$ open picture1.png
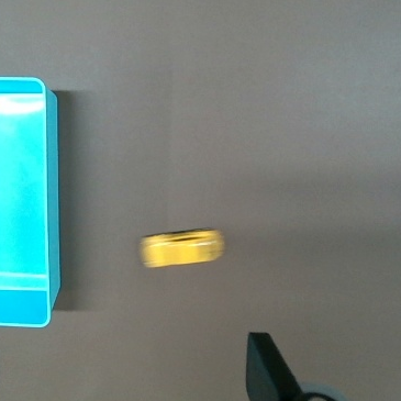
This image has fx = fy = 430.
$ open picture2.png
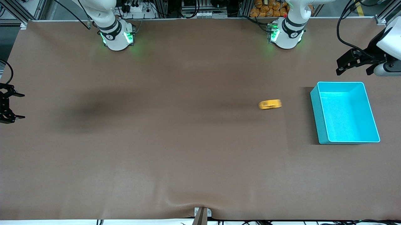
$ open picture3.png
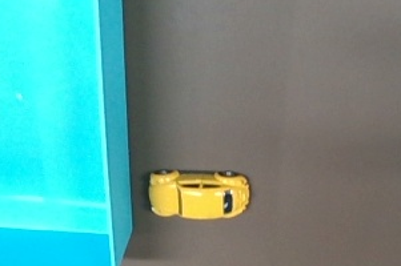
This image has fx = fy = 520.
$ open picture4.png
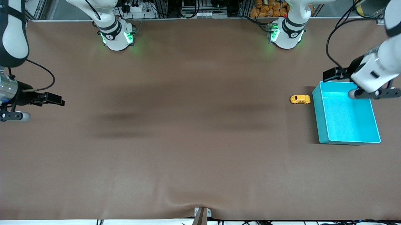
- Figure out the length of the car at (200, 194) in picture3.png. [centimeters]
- Looks like 11 centimeters.
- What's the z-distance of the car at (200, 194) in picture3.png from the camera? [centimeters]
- Somewhere near 52 centimeters.
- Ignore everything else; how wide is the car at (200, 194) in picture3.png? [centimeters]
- My estimate is 5 centimeters.
